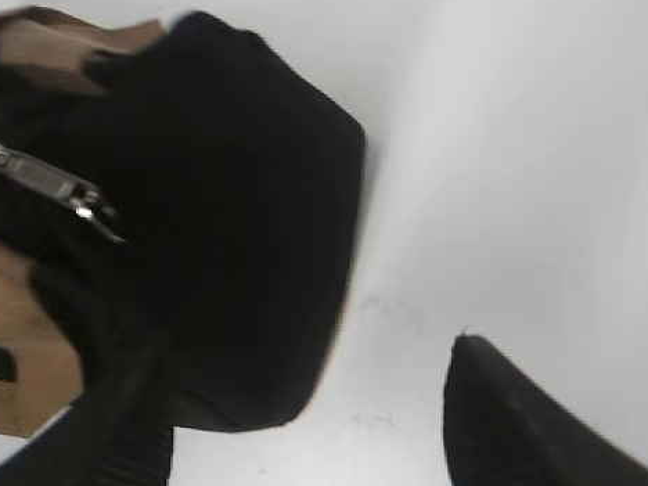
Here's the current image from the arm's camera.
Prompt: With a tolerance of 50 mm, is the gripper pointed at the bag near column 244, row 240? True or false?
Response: true

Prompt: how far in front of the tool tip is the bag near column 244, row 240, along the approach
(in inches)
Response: ~5.1 in

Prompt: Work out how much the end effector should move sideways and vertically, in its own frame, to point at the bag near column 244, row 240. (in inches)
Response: left 0.8 in, then down 1.0 in

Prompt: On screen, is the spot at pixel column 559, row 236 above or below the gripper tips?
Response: above

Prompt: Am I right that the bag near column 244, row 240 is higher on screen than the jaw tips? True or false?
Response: true

